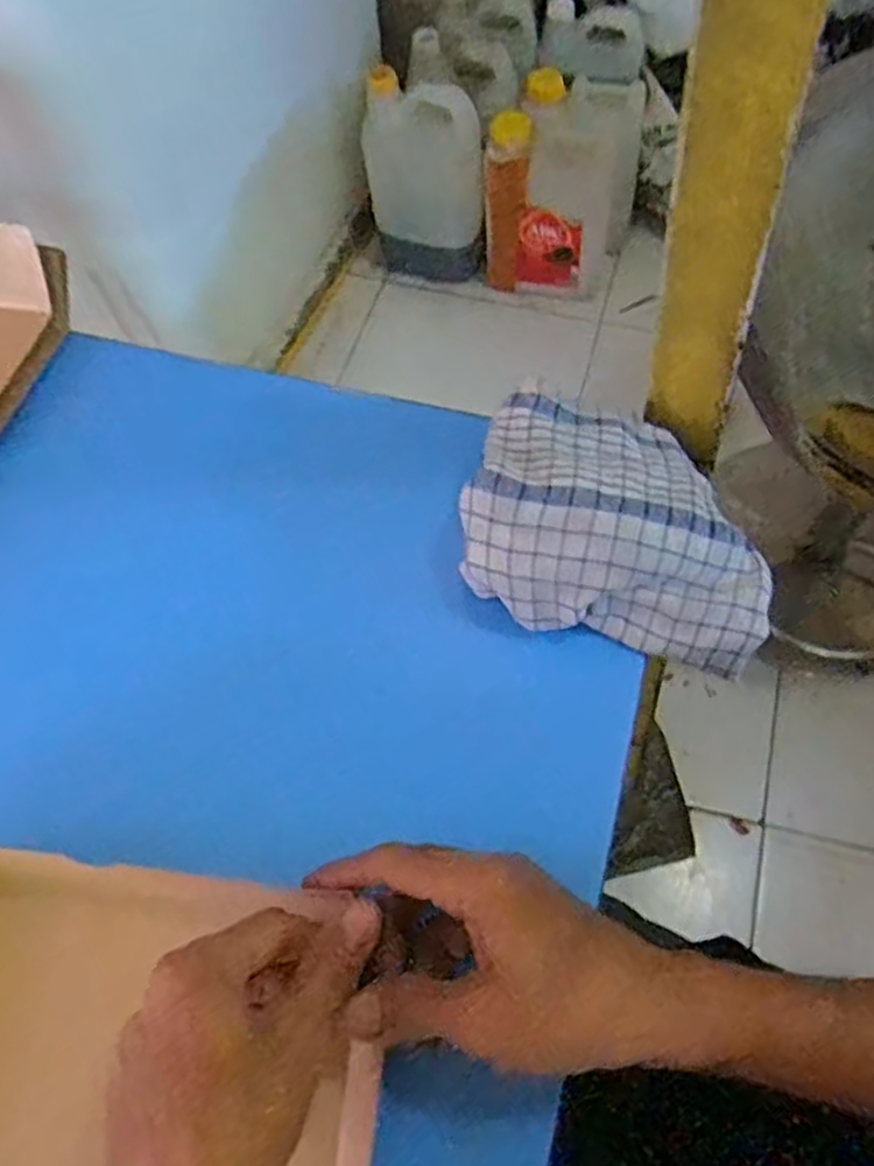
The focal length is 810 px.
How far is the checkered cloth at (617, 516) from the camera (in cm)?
44.5
